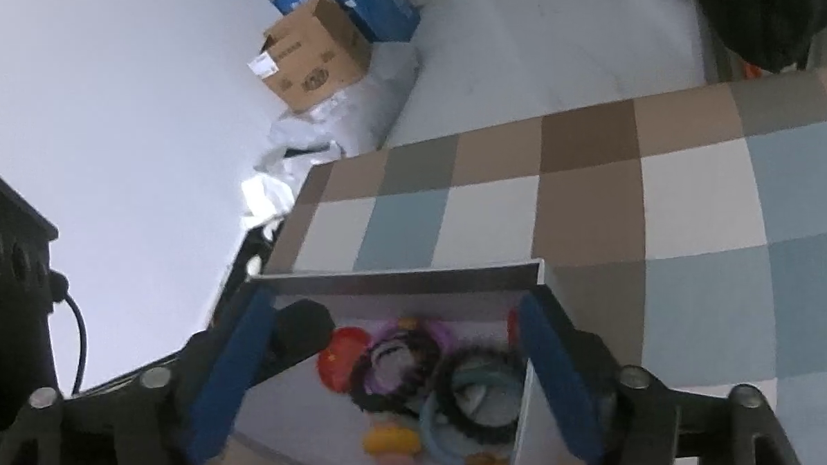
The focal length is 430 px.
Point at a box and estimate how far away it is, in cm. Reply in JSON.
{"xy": [314, 53], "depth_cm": 107.0}
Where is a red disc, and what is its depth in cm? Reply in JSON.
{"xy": [349, 344], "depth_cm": 24.3}
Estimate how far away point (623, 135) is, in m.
0.223
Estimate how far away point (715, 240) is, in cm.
15.7
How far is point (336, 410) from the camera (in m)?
0.223
